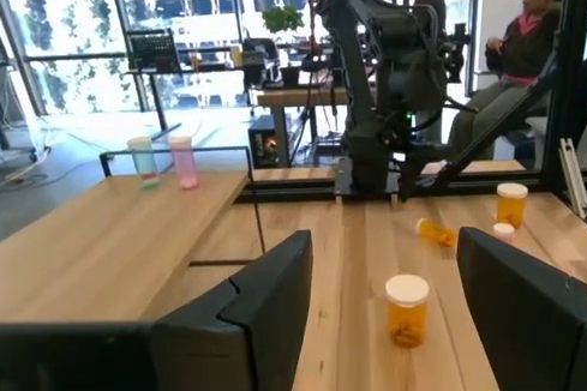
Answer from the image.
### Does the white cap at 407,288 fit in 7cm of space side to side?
Yes.

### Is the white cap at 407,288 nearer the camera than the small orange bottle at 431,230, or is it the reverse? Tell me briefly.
Going with the white cap.

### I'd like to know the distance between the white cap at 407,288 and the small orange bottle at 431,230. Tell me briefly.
roughly 24cm

